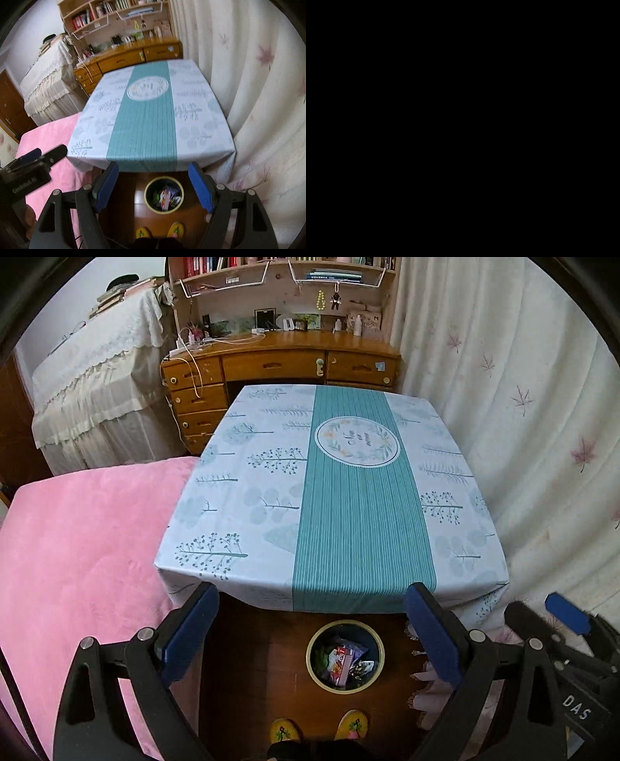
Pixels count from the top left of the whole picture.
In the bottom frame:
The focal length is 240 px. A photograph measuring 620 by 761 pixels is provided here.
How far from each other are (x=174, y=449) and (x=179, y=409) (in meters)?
0.286

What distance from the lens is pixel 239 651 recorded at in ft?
2.678

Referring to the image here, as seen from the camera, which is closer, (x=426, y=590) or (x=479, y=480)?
(x=426, y=590)

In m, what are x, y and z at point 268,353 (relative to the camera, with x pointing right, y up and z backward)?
(-0.178, 0.734, -0.865)

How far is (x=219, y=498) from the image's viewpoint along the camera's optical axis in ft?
1.373

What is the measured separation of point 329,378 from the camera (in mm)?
971

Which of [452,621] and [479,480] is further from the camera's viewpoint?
[479,480]

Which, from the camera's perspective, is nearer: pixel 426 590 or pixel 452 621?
pixel 452 621

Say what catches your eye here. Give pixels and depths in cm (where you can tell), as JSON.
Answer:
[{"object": "flowered curtain", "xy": [542, 431]}, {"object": "pink blanket", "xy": [73, 552]}, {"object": "table", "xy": [240, 497], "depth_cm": 42.0}]

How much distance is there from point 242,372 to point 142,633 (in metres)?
1.162

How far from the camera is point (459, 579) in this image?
33.2 cm

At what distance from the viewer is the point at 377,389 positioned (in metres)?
0.997

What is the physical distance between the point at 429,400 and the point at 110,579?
114.5cm

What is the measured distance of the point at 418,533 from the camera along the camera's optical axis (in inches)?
15.11

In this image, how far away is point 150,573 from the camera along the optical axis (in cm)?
45.9

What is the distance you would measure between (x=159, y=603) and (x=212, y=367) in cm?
101.9

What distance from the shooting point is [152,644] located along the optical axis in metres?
0.062

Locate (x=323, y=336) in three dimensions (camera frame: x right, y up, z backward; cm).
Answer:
(8.1, 95.5, -98.1)
